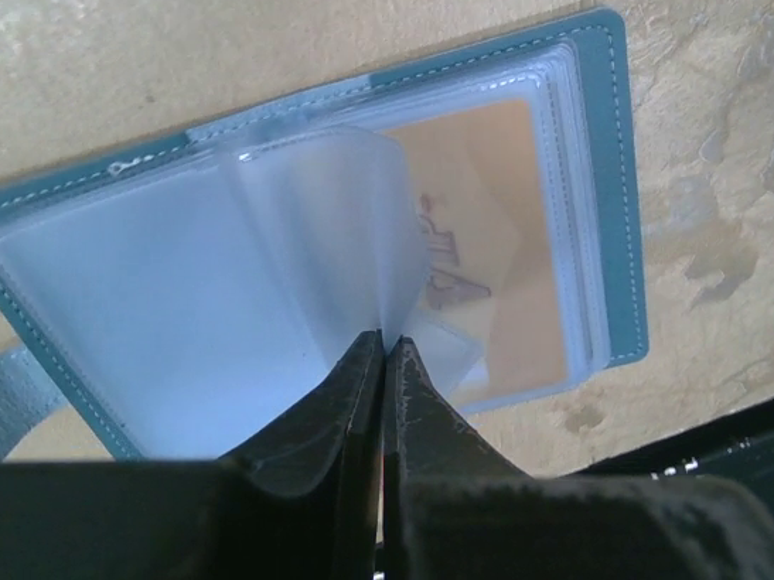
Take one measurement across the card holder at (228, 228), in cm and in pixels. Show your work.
True size ≈ 16.7 cm
Edges: (32, 352), (635, 183)
Size in the image = √((635 - 32)² + (352 - 183)²) = 626 px
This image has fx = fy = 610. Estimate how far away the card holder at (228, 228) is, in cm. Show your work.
Depth = focal length × true size / size in the image = 610 × 16.7 / 626 = 16.3 cm
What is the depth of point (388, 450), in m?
0.081
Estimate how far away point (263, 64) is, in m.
0.135
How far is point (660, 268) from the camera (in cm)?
17.6
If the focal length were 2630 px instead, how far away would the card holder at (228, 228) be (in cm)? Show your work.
Depth = focal length × true size / size in the image = 2630 × 16.7 / 626 = 70.2 cm
